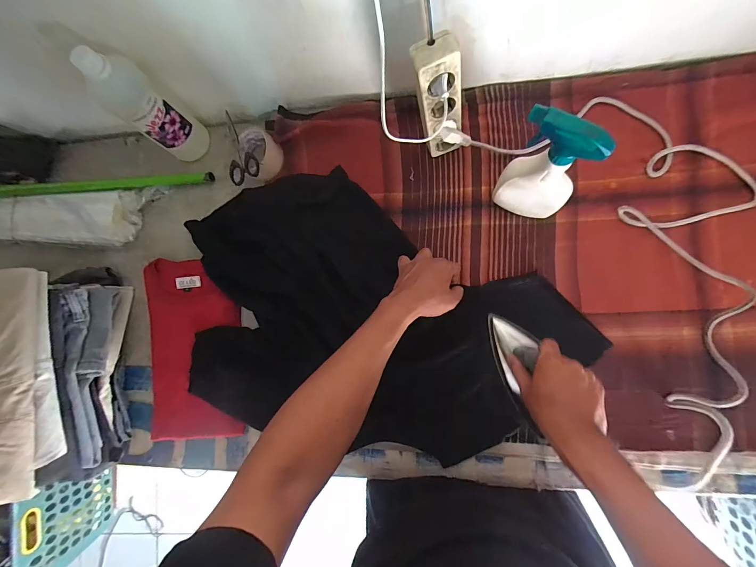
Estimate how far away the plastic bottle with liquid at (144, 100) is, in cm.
56.8
